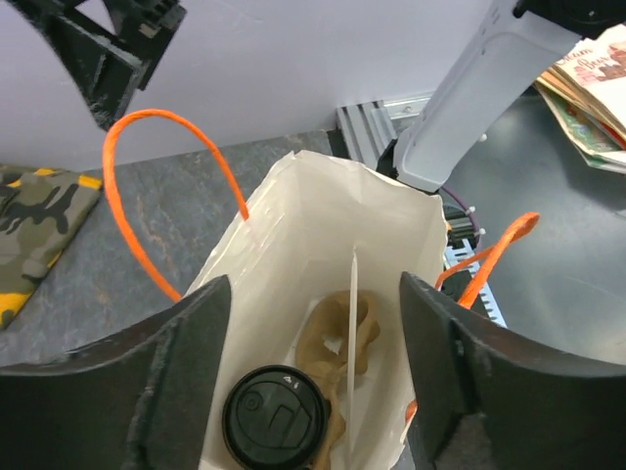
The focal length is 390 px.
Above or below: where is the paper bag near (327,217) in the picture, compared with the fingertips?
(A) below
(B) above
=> B
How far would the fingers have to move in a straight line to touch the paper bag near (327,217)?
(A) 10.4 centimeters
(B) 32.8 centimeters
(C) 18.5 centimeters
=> C
